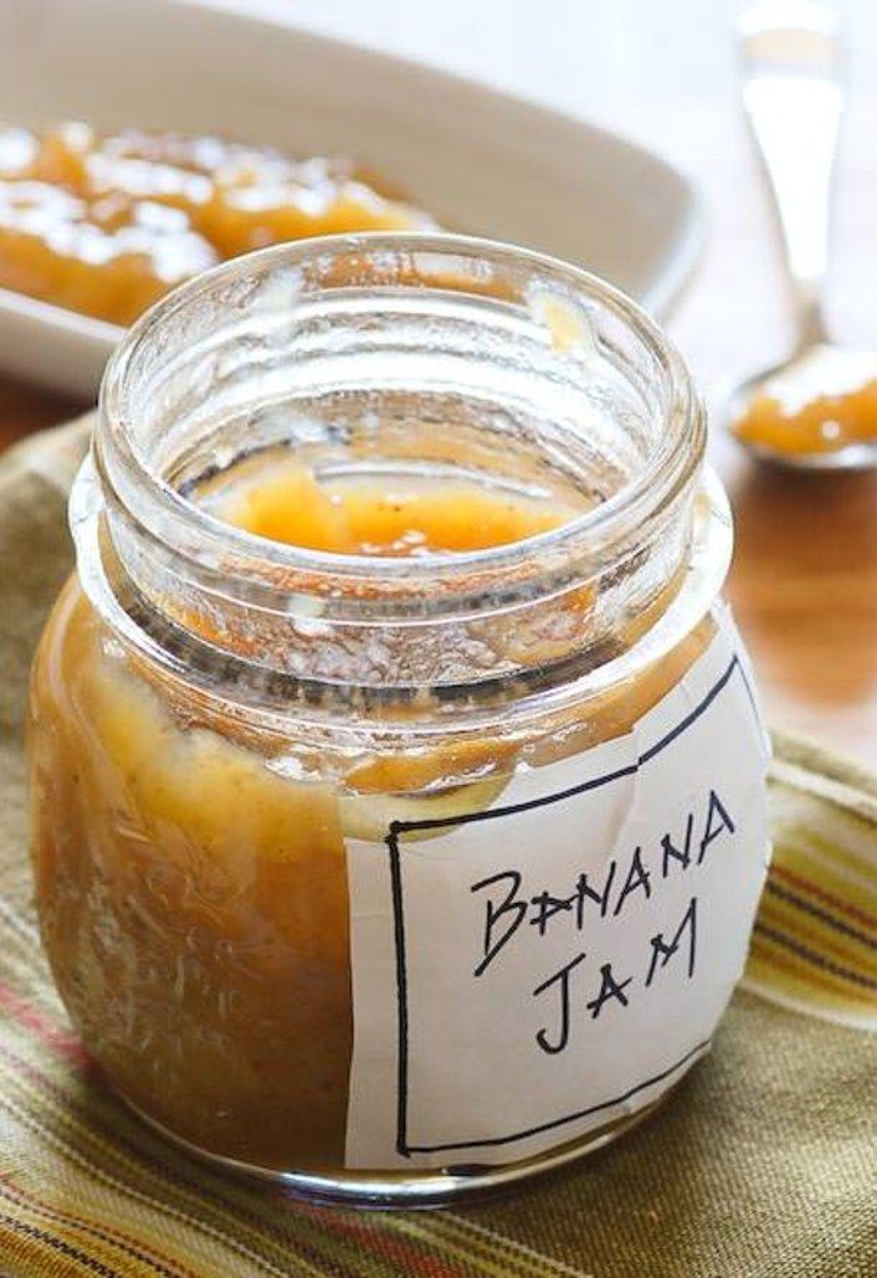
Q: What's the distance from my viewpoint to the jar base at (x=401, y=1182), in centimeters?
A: 42.9cm
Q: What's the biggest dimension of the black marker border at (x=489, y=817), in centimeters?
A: 7.2cm
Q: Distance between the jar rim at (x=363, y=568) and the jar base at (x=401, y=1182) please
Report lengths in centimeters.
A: 8.8cm
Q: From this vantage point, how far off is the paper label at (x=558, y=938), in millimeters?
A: 407mm
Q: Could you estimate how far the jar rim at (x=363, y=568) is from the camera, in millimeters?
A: 384mm
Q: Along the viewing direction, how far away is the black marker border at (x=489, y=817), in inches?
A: 15.7in
